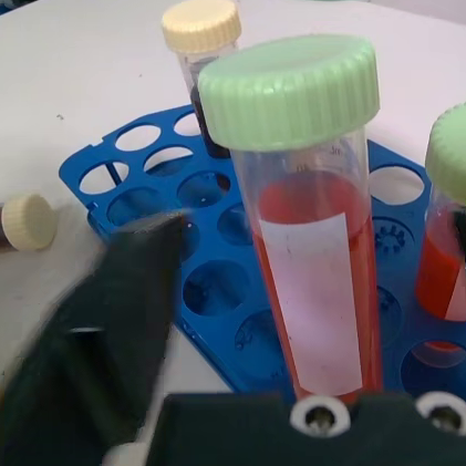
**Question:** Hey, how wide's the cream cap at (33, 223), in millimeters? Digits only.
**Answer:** 31

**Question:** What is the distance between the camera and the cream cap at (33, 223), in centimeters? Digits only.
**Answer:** 24.8

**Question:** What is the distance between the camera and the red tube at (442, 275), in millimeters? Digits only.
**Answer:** 141

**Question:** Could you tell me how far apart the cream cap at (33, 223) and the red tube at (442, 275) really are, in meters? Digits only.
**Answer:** 0.222

